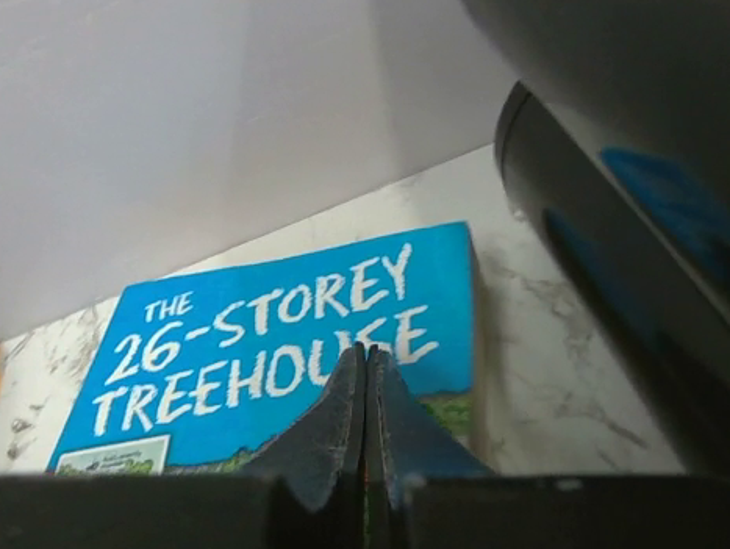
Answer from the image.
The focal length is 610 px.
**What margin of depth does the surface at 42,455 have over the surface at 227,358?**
3.2 cm.

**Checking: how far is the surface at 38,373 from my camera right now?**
24.4 cm.

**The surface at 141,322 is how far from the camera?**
20.7 cm.

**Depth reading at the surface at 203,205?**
23.4 cm.

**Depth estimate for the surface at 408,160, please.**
23.8 cm.

